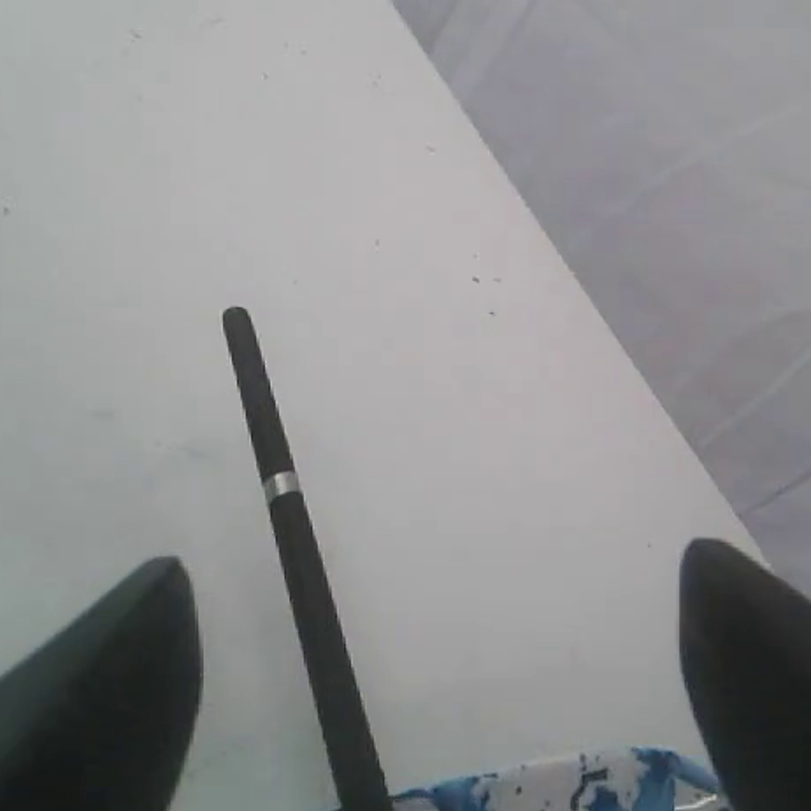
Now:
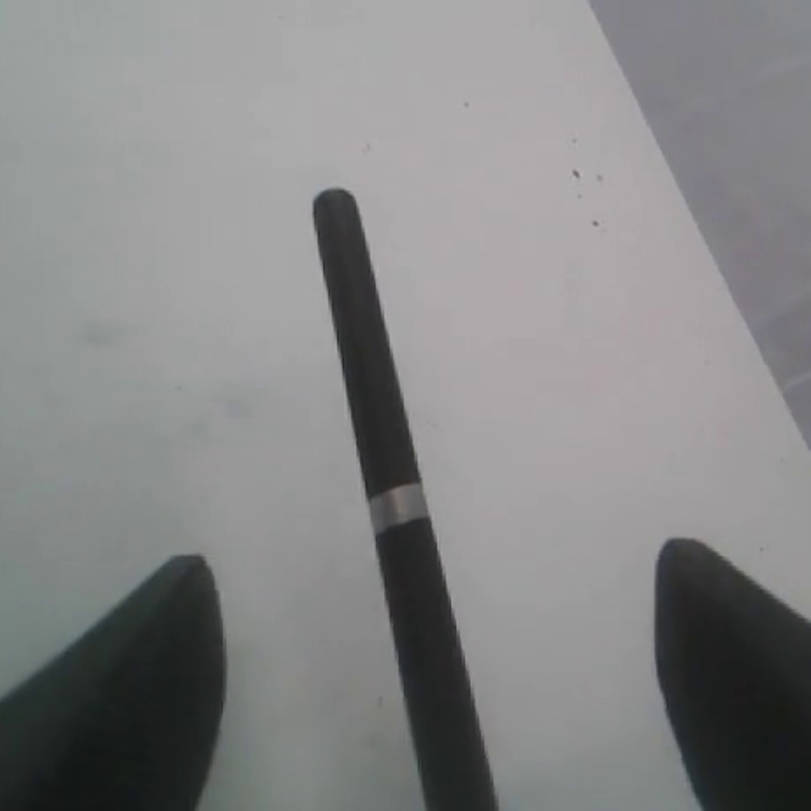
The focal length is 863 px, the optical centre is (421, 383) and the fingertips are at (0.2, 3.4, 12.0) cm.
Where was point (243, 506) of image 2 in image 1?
[207, 526]
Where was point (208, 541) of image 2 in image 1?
[181, 548]
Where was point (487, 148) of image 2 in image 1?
[392, 268]
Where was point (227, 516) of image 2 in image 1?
[195, 532]
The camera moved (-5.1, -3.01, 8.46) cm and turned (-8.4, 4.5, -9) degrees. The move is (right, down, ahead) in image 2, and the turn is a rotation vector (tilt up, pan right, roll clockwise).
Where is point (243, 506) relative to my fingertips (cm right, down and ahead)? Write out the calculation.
In image 1: (207, 526)
Lens distortion: small
Corrected for the turn = (207, 526) rotated by (8.4, -4.5, 9) degrees = (126, 360)
Disparity in y = 360 - 506 = -146 px
Pixels from centre = 360 - 383 = -23 px
Depth = (focal length × move down - pixels from centre × move ahead) / disparity = (863 × (-3.01) - (-23) × 8.46) / (-146) = (-2597.63 - (-194.58)) / (-146) = -2403.05 / (-146) = 16.5 cm
Right of the camera = (x - centre x) × depth / focal length = (243 - 421) × 16.5 / 863 = -3.4 cm
Down from the camera = (y - centre y) × depth / focal length = (506 - 383) × 16.5 / 863 = 2.4 cm
Offset = (right, down, depth) - fingertips = (-3.4, 2.4, 16.5) - (0.2, 3.4, 12.0) = (-3.6, -1.0, 4.5) cm
Between the fingers? no
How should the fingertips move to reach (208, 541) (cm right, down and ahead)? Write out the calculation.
In image 1: (181, 548)
Lens distortion: small
Corrected for the turn = (181, 548) rotated by (8.4, -4.5, 9) degrees = (97, 377)
Disparity in y = 377 - 541 = -164 px
Pixels from centre = 377 - 383 = -6 px
Depth = (focal length × move down - pixels from centre × move ahead) / disparity = (863 × (-3.01) - (-6) × 8.46) / (-164) = (-2597.63 - (-50.76)) / (-164) = -2546.87 / (-164) = 15.5 cm
Right of the camera = (x - centre x) × depth / focal length = (208 - 421) × 15.5 / 863 = -3.8 cm
Down from the camera = (y - centre y) × depth / focal length = (541 - 383) × 15.5 / 863 = 2.8 cm
Offset = (right, down, depth) - fingertips = (-3.8, 2.8, 15.5) - (0.2, 3.4, 12.0) = (-4.0, -0.6, 3.5) cm
Between the fingers? no
